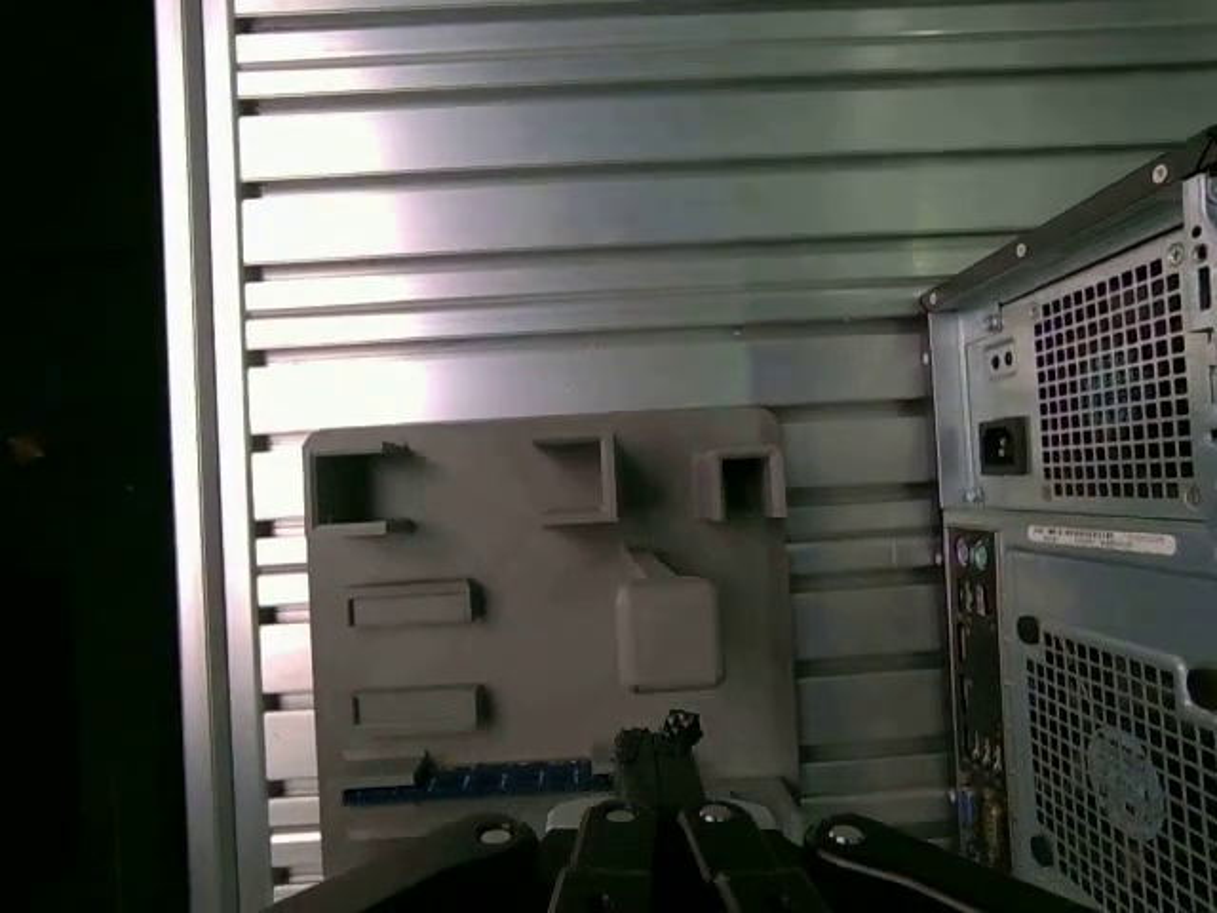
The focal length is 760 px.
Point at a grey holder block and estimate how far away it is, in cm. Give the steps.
Position in the image: (670, 651)
Opposite edges: (617, 621), (717, 621)
Span in the image = 717 - 617 = 100 px
Real span: about 2.7 cm
Depth = focal length * real span / span in the image = 760 * 2.7 / 100 = 20.5 cm
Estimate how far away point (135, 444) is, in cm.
114.1
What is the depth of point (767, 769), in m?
0.342
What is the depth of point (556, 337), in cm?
35.2
